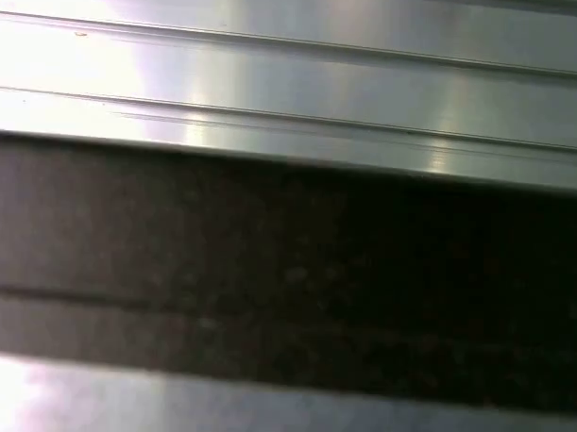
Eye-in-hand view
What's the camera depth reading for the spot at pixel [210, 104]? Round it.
20 cm
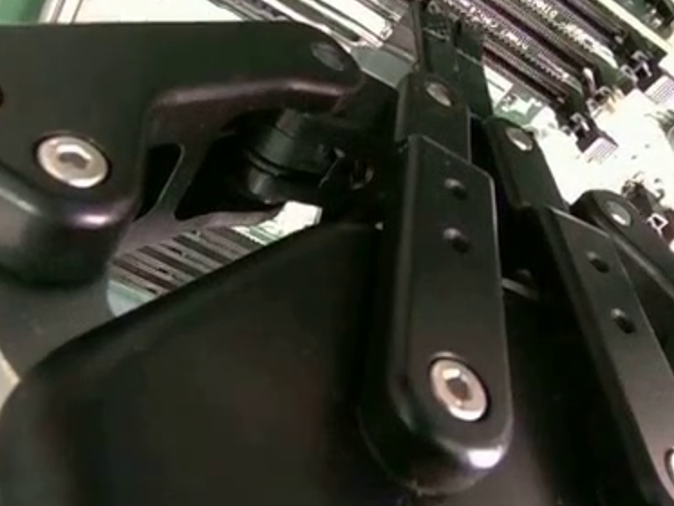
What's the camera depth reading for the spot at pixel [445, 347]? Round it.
7 cm
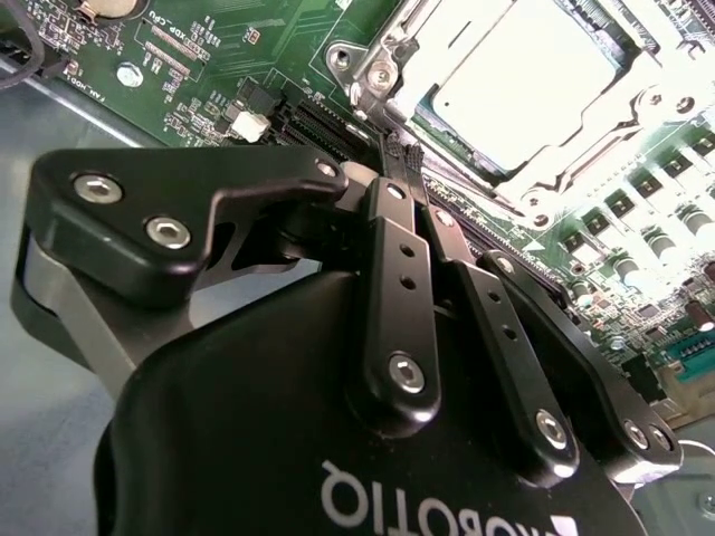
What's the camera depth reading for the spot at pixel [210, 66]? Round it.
14 cm
